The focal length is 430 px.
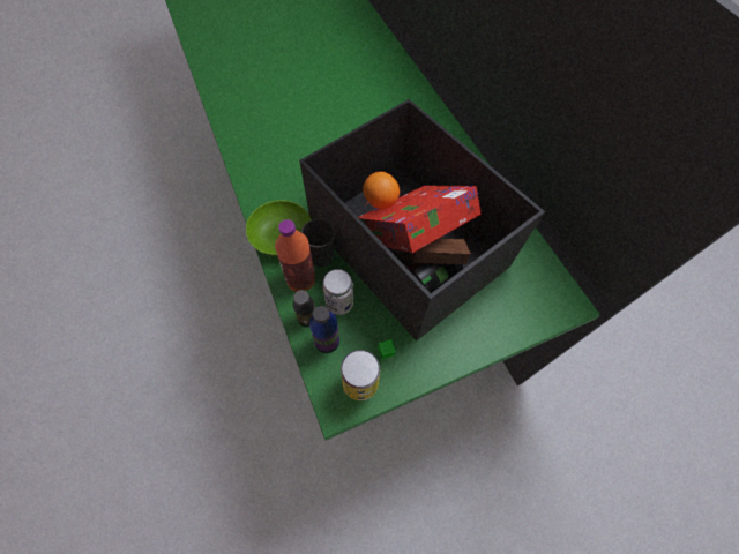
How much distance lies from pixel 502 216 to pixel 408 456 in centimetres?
93.0

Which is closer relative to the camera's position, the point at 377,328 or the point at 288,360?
the point at 377,328

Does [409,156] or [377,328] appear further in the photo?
[409,156]

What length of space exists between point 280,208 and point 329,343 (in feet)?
1.278

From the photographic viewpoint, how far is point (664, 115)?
2.293 ft

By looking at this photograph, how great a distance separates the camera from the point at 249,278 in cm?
176.7

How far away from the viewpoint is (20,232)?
1.855 meters

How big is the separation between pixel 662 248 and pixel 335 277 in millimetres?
621

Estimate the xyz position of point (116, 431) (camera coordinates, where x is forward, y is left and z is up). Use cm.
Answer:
(148.2, 88.0, -53.5)

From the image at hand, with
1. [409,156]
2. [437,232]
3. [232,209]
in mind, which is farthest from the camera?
[232,209]

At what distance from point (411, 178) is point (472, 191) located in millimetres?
286

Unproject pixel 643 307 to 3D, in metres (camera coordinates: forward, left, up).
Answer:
(1.733, -1.114, -0.124)

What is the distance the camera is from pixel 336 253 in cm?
103.0

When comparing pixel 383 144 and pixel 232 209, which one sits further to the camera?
pixel 232 209

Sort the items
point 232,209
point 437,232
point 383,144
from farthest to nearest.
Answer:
1. point 232,209
2. point 383,144
3. point 437,232

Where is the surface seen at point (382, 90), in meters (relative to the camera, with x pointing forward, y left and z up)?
(1.302, -0.041, 0.569)

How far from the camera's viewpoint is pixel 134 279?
1756mm

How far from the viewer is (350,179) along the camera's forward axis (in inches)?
40.80

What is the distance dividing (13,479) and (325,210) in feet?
4.700

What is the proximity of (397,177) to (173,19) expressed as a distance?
1.012m

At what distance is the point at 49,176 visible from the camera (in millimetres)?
2004

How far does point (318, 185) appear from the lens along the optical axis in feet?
2.853

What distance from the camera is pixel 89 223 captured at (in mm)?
1883
